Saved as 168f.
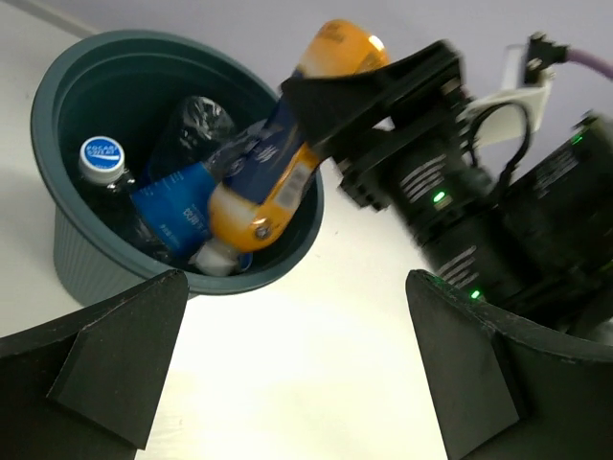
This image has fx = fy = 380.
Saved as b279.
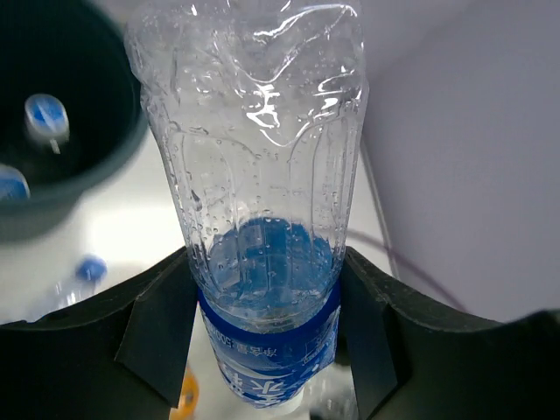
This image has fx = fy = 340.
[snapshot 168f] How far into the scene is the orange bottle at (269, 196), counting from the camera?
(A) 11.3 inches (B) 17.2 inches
(A) 11.3 inches
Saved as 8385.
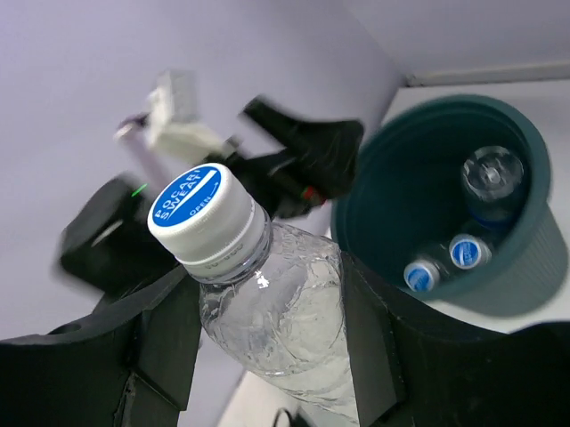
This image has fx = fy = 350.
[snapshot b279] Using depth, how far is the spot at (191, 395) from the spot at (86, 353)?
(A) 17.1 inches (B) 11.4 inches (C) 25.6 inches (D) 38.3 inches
(A) 17.1 inches
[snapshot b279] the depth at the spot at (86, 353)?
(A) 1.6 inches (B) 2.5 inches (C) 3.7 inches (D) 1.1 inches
(B) 2.5 inches
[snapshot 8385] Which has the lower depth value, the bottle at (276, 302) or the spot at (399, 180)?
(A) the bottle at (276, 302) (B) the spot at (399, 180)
(A) the bottle at (276, 302)
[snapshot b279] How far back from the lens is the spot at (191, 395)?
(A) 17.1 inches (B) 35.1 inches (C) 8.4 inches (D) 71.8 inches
(A) 17.1 inches
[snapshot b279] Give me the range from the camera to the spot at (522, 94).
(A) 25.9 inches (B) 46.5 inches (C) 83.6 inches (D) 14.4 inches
(A) 25.9 inches
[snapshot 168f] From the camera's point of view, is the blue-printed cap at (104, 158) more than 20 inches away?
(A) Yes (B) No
(B) No
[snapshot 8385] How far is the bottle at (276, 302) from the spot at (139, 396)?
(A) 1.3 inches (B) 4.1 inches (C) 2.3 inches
(C) 2.3 inches
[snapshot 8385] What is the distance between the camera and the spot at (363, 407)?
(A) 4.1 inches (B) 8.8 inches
(A) 4.1 inches
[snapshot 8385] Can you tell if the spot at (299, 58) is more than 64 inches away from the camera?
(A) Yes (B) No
(B) No
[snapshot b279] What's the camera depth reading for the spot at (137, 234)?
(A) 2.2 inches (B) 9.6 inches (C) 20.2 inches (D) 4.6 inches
(C) 20.2 inches
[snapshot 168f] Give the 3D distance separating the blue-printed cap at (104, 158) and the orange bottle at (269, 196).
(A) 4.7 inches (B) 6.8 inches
(A) 4.7 inches
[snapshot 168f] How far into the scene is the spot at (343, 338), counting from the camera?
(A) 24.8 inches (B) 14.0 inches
(A) 24.8 inches
